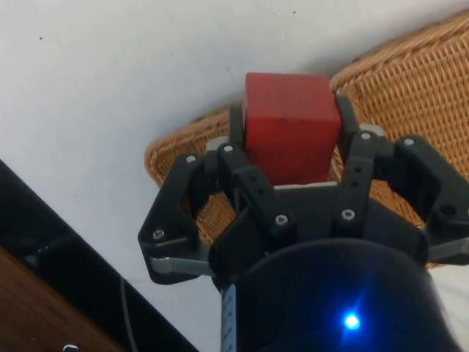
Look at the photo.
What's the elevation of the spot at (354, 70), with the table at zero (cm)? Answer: Roughly 6.4 centimetres
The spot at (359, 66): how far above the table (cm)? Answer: Roughly 6.4 centimetres
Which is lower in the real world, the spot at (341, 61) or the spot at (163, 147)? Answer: The spot at (341, 61)
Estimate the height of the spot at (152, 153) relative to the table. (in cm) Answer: Roughly 6.4 centimetres
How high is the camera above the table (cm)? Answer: Roughly 41.1 centimetres
